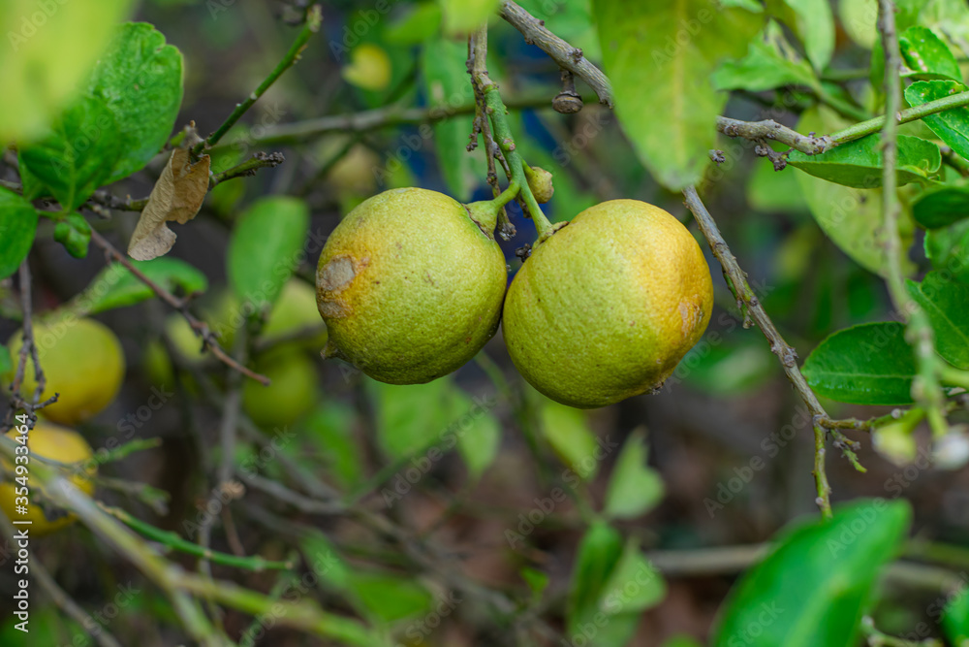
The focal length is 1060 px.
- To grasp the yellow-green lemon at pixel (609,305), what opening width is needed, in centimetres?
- 6.2 centimeters
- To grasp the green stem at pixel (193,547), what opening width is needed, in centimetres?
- 0.3 centimeters
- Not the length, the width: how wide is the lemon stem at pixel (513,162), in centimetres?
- 0.4 centimeters
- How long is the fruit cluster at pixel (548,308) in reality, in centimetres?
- 11.3 centimeters
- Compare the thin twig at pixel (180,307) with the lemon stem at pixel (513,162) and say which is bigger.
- the thin twig
